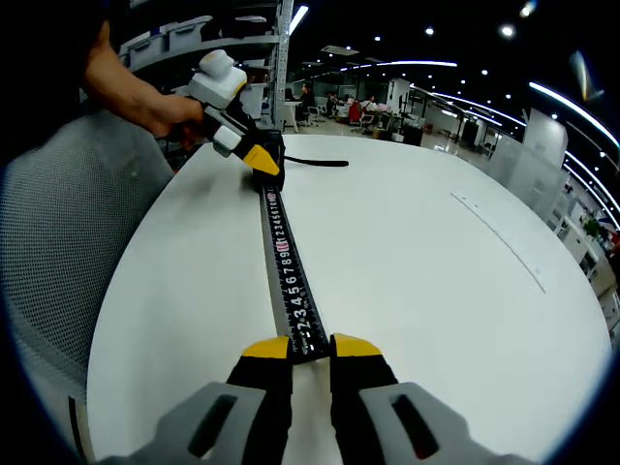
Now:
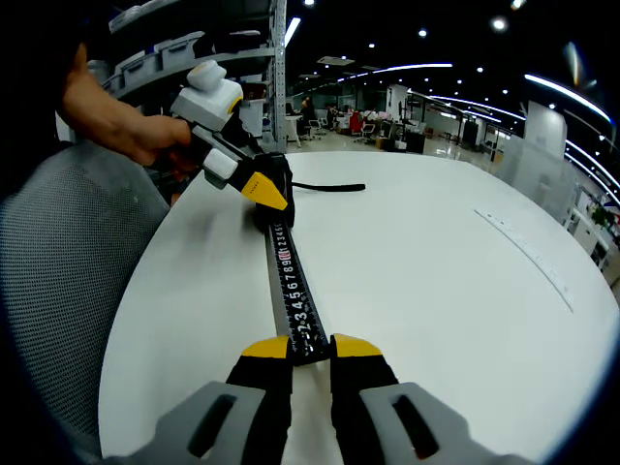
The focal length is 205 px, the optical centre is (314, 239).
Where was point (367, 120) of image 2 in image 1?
[366, 111]
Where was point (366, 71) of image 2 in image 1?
[370, 62]
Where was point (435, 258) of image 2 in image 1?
[404, 222]
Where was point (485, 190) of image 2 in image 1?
[469, 181]
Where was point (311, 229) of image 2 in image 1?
[298, 192]
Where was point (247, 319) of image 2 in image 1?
[239, 252]
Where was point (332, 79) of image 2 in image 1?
[335, 68]
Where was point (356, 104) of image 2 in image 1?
[357, 94]
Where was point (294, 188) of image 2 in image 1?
[288, 161]
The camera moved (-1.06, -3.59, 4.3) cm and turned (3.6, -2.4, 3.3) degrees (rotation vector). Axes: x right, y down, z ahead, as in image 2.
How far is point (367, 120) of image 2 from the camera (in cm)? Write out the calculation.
In image 1: (366, 111)
Lens distortion: too large to triangulate
Depth by eye ≈ 446.4 cm
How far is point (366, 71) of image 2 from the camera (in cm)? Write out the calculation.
In image 1: (370, 62)
Lens distortion: too large to triangulate
Depth by eye ≈ 452.5 cm
